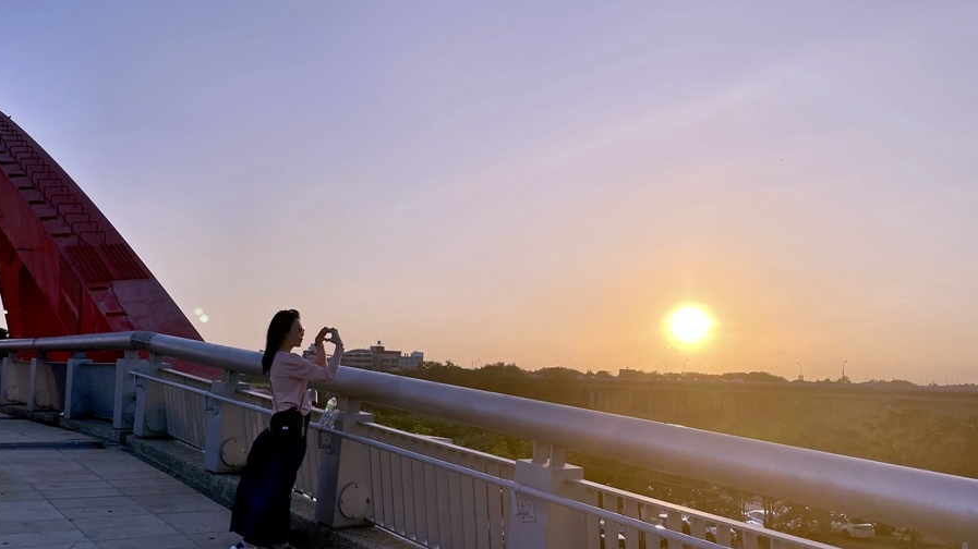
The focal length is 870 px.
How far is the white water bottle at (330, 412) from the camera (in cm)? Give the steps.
Edges: (336, 397), (325, 427)
Real size ≈ 19.7 cm
Apparent size = √((336 - 325)² + (427 - 397)²) = 32 px
Depth = focal length × real size / apparent size = 870 × 19.7 / 32 = 535.6 cm
